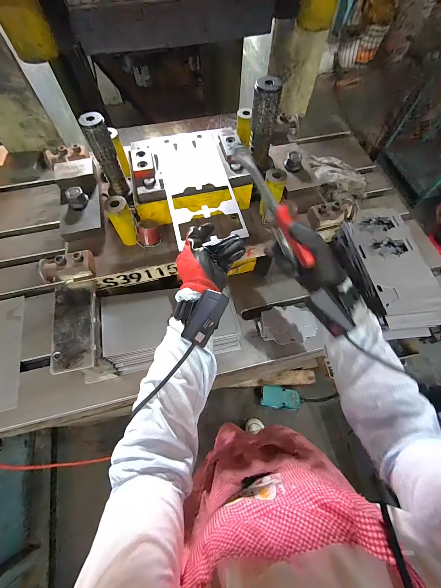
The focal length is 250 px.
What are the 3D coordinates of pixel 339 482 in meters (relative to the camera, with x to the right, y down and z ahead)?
(0.215, 0.342, 0.455)

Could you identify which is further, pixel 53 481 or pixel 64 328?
pixel 53 481

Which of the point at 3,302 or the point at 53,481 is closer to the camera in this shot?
the point at 3,302

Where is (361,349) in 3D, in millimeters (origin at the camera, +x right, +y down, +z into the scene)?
(191, 75, 341)

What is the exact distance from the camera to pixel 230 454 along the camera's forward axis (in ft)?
1.649

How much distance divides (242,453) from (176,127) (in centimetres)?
139.7

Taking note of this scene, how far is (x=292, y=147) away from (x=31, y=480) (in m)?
1.612

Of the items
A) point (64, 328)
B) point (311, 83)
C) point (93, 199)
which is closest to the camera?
point (64, 328)

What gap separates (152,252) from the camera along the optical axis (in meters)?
0.531

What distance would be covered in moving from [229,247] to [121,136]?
115.5 cm

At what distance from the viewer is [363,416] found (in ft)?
1.133

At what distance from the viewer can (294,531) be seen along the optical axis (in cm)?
21.2

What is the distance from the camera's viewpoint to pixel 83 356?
42.4 cm

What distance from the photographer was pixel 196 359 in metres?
0.334

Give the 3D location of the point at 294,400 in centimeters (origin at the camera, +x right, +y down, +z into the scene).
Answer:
(37.1, 53.7, 126.9)

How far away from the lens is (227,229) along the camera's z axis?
1.814 feet

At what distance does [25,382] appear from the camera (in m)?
0.538

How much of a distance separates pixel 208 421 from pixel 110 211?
115.6 centimetres

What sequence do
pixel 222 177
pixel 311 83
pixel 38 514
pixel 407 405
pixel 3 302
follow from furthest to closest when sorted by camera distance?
pixel 38 514 → pixel 311 83 → pixel 3 302 → pixel 222 177 → pixel 407 405

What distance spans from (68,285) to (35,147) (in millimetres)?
623

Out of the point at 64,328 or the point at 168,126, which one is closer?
the point at 64,328

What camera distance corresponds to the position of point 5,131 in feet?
2.455

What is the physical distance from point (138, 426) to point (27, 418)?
1.287 ft
